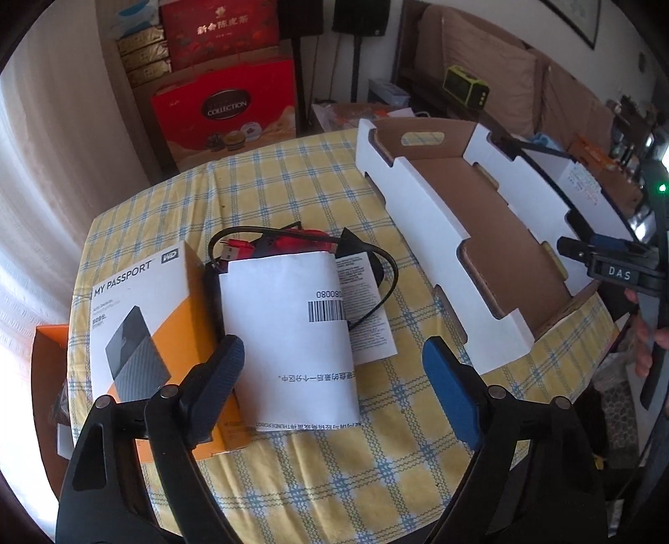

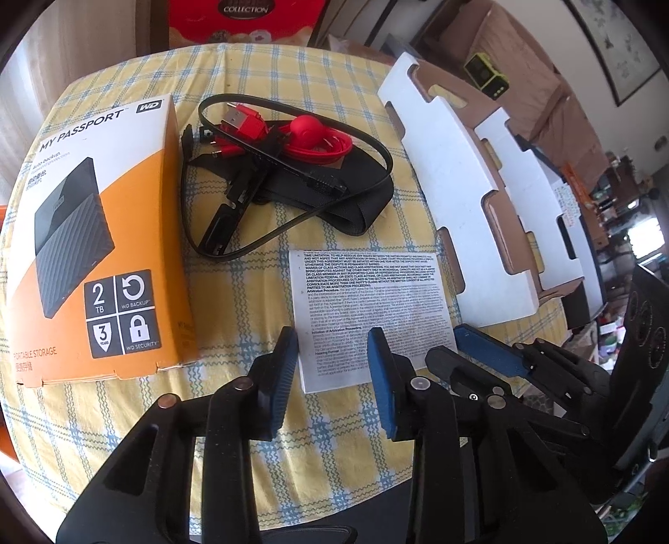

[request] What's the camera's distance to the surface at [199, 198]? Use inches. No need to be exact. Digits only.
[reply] 5
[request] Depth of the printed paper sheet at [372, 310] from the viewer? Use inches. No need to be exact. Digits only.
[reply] 6
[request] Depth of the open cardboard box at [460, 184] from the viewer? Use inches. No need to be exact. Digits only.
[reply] 6
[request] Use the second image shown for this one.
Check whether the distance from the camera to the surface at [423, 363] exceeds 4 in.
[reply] Yep
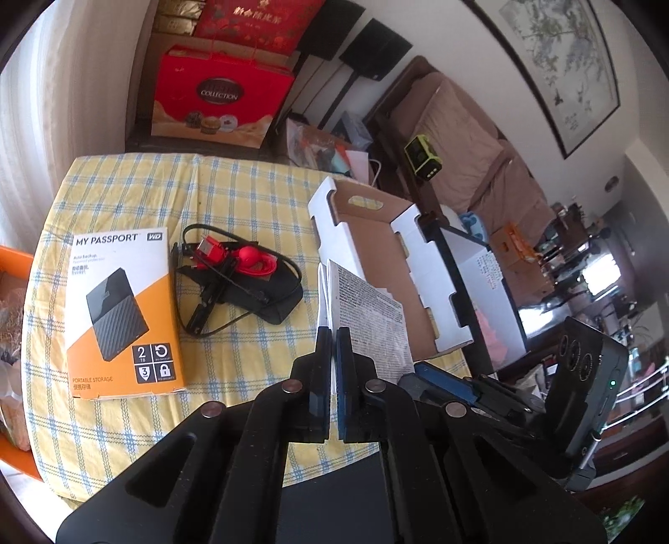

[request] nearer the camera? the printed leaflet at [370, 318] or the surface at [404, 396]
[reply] surface at [404, 396]
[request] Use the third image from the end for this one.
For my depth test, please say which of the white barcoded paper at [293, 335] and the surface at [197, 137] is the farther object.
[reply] surface at [197, 137]
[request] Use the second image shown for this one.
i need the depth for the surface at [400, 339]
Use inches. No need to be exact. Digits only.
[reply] 6
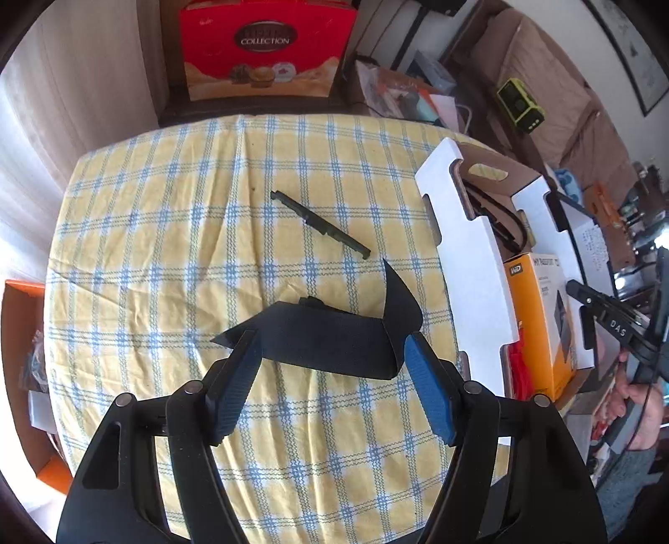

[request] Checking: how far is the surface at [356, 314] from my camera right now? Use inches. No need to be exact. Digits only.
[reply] 7
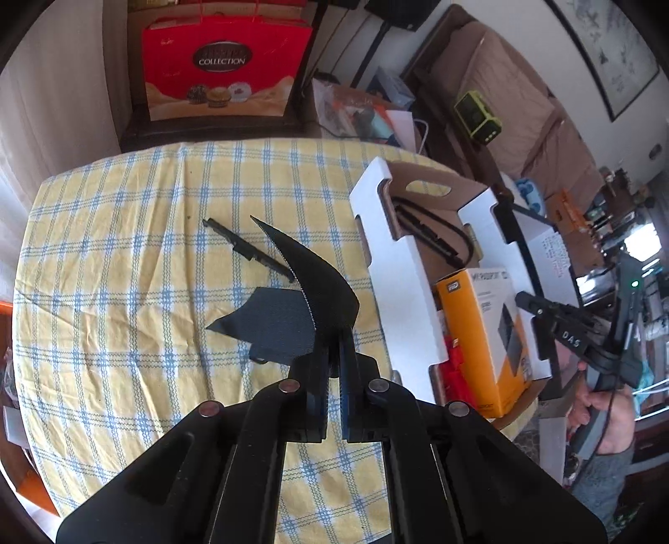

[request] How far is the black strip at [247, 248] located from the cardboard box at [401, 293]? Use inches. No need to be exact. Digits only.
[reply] 5
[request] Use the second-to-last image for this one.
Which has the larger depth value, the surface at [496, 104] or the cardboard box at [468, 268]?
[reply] surface at [496, 104]
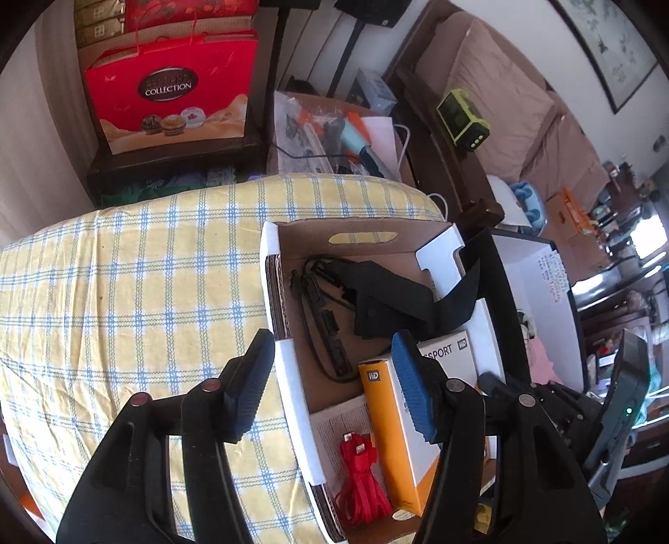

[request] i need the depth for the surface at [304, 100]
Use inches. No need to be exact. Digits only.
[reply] 21
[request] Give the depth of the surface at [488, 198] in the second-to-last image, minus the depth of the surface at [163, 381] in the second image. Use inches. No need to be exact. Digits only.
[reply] 7
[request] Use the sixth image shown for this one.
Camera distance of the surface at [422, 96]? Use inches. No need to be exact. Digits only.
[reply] 22
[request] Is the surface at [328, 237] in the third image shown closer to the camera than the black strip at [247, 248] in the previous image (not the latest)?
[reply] Nope
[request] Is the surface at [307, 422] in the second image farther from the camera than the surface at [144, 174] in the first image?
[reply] Nope
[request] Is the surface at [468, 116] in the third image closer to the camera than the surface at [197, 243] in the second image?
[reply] Nope
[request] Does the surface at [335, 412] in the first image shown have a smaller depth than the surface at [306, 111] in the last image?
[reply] Yep
